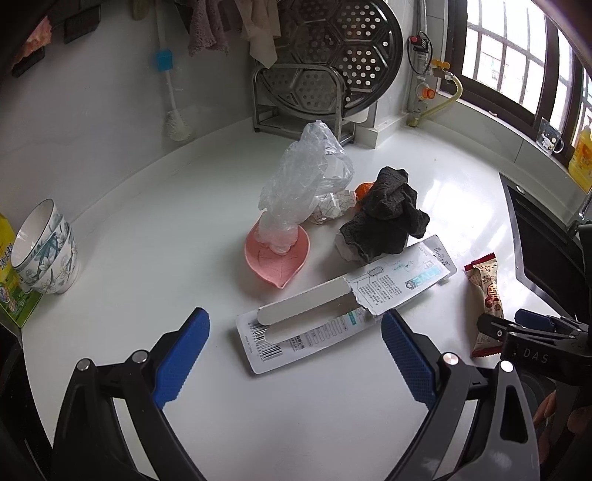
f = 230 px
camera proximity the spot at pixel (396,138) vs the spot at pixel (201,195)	the spot at pixel (201,195)
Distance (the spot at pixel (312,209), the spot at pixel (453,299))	18 cm
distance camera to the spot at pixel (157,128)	30 cm
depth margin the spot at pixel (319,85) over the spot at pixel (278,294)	12 cm
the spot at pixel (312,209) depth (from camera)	21 cm
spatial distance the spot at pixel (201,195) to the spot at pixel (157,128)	17 cm
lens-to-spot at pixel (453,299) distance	20 cm
